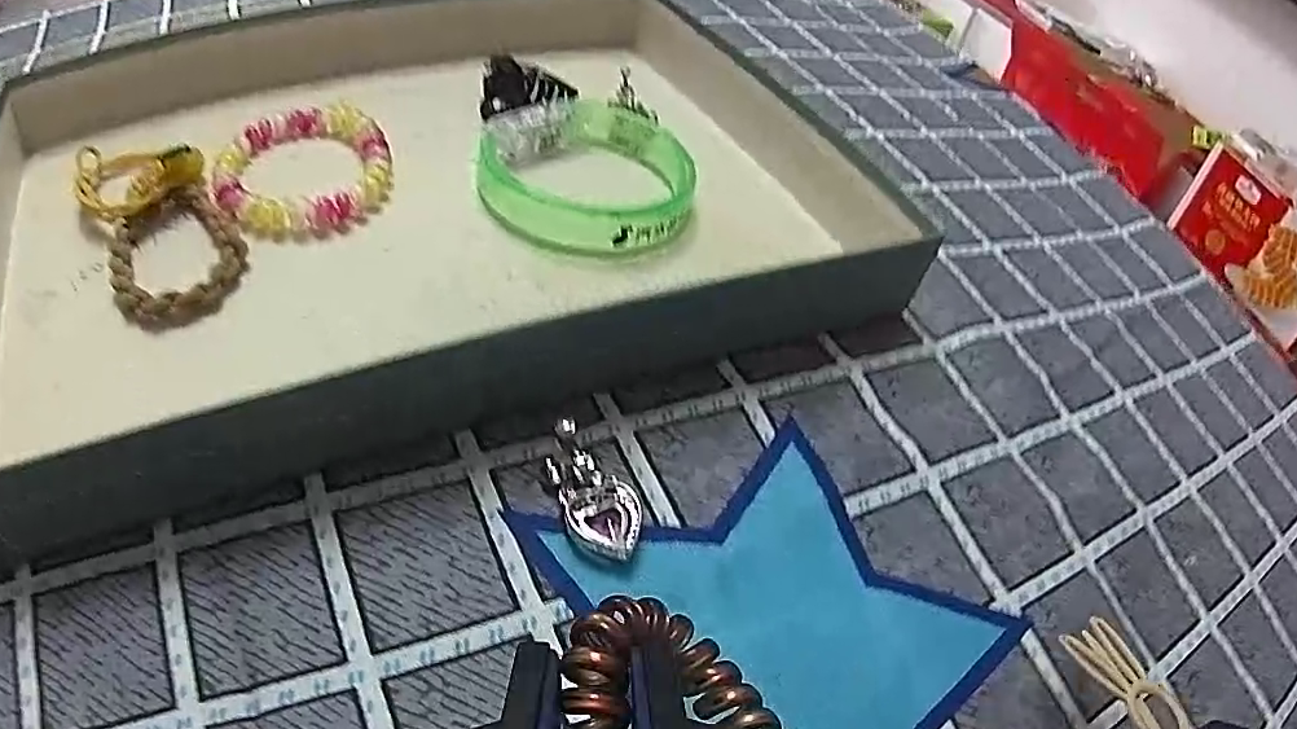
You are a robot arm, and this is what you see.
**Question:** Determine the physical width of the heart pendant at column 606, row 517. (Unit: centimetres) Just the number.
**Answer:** 1.9

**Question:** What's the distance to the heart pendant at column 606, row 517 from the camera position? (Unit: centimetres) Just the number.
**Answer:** 18.7

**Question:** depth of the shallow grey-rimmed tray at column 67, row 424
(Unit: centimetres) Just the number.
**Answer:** 17.8

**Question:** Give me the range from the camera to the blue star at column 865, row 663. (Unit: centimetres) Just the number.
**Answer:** 17.7

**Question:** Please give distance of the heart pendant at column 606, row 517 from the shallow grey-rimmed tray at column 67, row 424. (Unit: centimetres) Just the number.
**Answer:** 14.5

